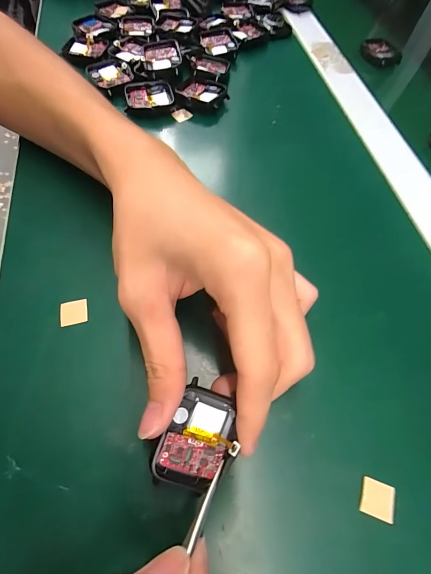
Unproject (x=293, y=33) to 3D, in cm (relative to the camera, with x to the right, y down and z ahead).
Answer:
(9.3, -30.4, 34.7)

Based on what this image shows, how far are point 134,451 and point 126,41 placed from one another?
1.235 feet

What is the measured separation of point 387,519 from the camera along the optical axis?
13.8 cm

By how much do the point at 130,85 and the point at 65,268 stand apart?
0.189 meters

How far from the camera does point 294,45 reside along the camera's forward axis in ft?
1.107

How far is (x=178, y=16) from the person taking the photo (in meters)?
0.322

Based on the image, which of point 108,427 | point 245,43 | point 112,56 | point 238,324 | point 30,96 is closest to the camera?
point 238,324

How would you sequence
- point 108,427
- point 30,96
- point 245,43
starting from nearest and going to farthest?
point 108,427 → point 30,96 → point 245,43

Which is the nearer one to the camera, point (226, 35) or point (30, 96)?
point (30, 96)

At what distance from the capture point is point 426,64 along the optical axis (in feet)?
2.243

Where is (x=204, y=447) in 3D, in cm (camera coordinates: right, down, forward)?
(-0.5, 7.8, 14.0)

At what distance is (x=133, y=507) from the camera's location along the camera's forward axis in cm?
13.9

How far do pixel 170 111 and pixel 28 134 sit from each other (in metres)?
0.118

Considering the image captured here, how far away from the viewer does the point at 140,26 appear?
12.62 inches

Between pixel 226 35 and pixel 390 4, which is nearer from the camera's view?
pixel 226 35

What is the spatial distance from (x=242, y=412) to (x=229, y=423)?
0.023 metres

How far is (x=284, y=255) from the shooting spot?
130 mm

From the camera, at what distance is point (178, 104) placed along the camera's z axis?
26.6 cm

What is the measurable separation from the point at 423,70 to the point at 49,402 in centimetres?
98.3

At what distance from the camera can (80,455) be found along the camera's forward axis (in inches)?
5.77

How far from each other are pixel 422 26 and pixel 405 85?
0.115 metres

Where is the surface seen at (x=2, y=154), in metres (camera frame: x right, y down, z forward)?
(-0.931, -0.581, 1.264)

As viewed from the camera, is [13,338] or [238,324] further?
[13,338]
